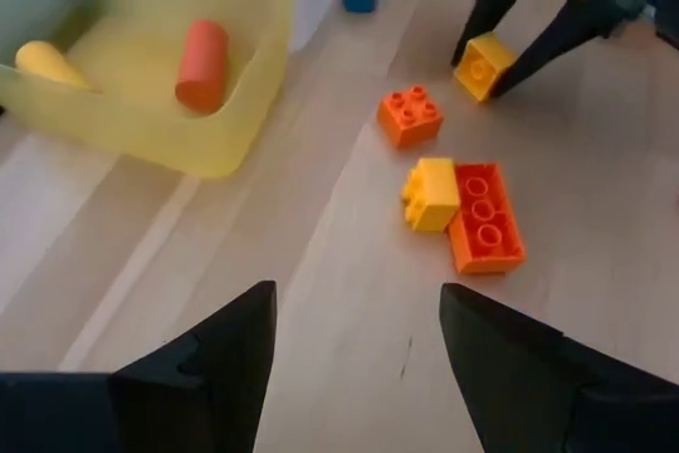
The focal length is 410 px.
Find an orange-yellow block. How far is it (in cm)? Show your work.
Pixel: (409, 113)
Edges: (381, 127), (436, 107)
Span in pixels = √((436 − 381)² + (127 − 107)²) = 59 px
Physical span ≈ 3.7 cm
Distance from the camera = focal length × physical span ÷ span in pixels = 410 × 3.7 ÷ 59 = 25.7 cm
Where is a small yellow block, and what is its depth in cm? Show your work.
Pixel: (430, 196)
Edges: (431, 159), (431, 230)
Span in pixels = 230 − 159 = 71 px
Physical span ≈ 4.2 cm
Distance from the camera = focal length × physical span ÷ span in pixels = 410 × 4.2 ÷ 71 = 24.3 cm
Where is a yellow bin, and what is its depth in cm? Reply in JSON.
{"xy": [118, 37], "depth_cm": 32.2}
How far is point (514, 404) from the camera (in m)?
0.07
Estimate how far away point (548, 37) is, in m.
0.24
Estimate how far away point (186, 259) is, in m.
0.24
